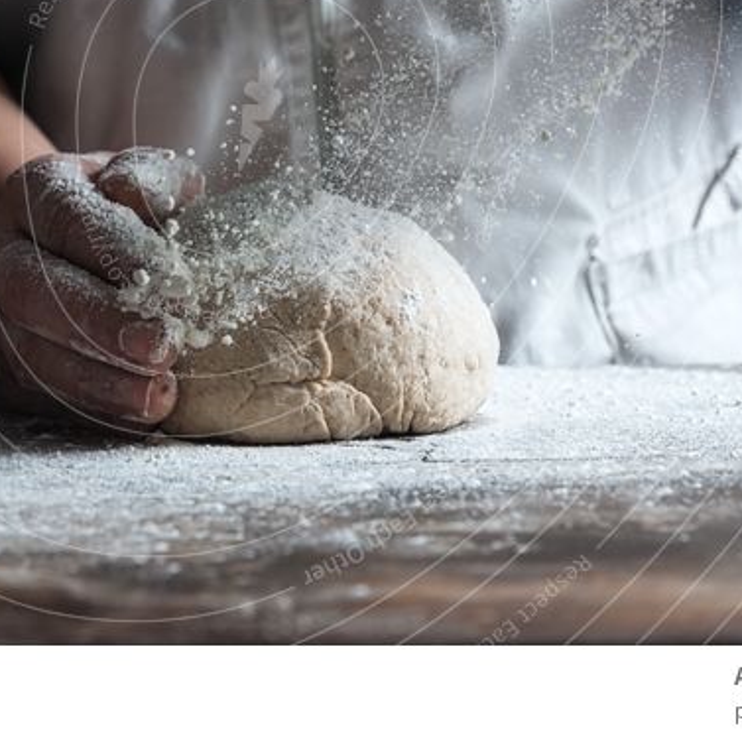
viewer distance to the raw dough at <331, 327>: 111 centimeters
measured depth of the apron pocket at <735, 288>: 132 centimeters
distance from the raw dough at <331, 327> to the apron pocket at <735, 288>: 32 centimeters
